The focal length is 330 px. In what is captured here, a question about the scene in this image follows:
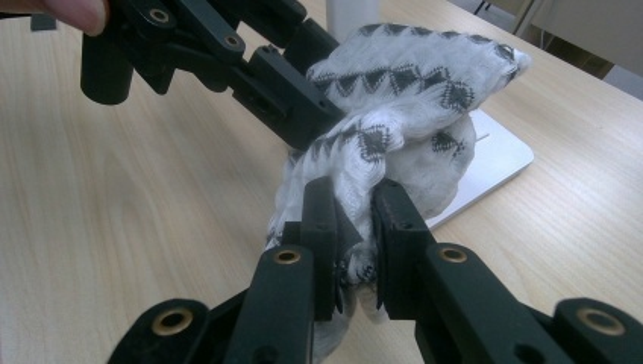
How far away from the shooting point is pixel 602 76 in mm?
1635

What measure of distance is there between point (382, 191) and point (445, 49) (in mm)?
47

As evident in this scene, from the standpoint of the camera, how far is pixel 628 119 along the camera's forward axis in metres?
0.354

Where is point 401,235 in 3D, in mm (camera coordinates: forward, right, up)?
(74, 18, -12)

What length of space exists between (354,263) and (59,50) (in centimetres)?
36.5

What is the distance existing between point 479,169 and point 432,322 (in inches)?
8.16

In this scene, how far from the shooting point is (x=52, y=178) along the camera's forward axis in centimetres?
21.1

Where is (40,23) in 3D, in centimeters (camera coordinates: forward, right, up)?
(33.1, -28.3, 16.0)

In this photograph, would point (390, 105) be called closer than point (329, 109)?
Yes

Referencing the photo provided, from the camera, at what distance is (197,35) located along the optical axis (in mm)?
128

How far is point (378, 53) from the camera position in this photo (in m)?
0.115

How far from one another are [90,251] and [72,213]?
0.105 ft

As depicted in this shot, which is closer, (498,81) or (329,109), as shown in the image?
(498,81)

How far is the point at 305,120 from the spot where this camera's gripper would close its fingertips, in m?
0.044

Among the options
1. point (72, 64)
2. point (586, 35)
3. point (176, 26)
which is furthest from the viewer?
point (586, 35)

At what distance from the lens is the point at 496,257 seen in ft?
0.698

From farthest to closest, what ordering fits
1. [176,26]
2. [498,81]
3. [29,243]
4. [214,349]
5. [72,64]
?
[72,64] > [29,243] > [176,26] > [498,81] > [214,349]

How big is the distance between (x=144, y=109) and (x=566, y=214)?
338mm

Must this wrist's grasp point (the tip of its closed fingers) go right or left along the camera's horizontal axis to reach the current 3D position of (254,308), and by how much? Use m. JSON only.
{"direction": "left", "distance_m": 0.020}

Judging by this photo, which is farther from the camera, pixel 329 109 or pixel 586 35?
pixel 586 35

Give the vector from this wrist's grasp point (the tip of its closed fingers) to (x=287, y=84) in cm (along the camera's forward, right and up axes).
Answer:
(1.9, -2.2, 4.5)

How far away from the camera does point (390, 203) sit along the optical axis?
8.6 centimetres

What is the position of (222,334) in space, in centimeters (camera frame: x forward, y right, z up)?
(6.0, -1.8, -2.8)

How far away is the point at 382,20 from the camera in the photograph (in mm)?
447

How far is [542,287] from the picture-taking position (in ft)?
0.662

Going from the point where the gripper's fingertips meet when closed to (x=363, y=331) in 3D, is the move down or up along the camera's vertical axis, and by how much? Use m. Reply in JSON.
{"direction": "down", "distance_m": 0.071}

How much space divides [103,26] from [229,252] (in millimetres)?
125
